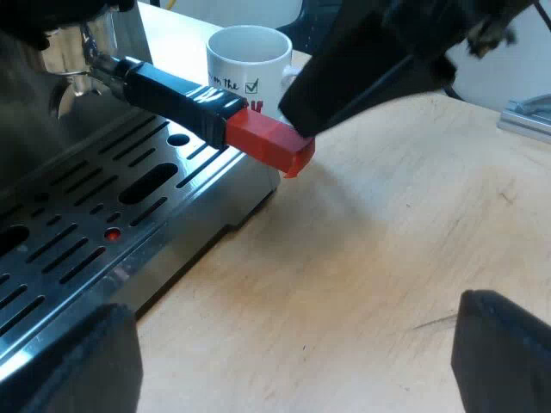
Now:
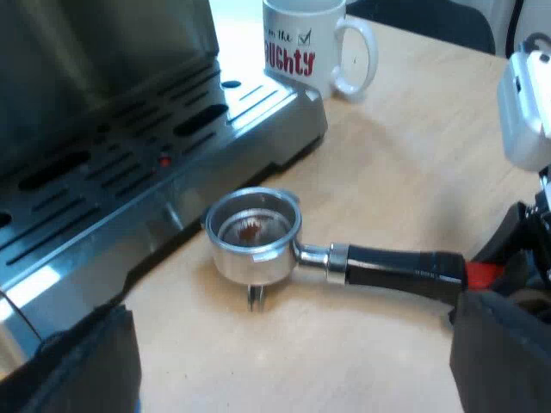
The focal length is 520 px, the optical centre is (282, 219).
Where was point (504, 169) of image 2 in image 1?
[453, 217]
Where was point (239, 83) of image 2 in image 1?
[187, 138]
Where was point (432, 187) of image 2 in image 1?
[387, 240]
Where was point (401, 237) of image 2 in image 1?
[362, 298]
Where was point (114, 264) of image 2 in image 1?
hidden
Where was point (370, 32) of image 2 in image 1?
hidden
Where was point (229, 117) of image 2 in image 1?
[179, 179]
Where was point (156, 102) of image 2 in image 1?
[98, 164]
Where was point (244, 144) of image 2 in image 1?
[196, 210]
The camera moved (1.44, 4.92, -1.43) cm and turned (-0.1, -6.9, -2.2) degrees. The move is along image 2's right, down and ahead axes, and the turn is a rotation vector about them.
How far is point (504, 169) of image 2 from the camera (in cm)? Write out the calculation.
Match in image 1: (453, 217)
Lens distortion: small
Corrected for the turn = (453, 217) rotated by (0.1, 6.9, 2.2) degrees = (526, 224)
Shift in y = 224 - 169 = 55 px
Pixels from centre = 224 - 219 = 5 px
Depth = (focal length · move down - pixels from centre · move ahead) / shift = (520 · 4.92 - 5 · (-1.43)) / 55 = (2558.4 - (-7.15)) / 55 = 2565.55 / 55 = 46.6 cm
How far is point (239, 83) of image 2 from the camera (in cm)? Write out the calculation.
Match in image 1: (187, 138)
Lens distortion: small
Corrected for the turn = (187, 138) rotated by (0.1, 6.9, 2.2) degrees = (254, 136)
Shift in y = 136 - 83 = 53 px
Pixels from centre = 136 - 219 = -83 px
Depth = (focal length · move down - pixels from centre · move ahead) / shift = (520 · 4.92 - (-83) · (-1.43)) / 53 = (2558.4 - 118.69) / 53 = 2439.71 / 53 = 46.0 cm
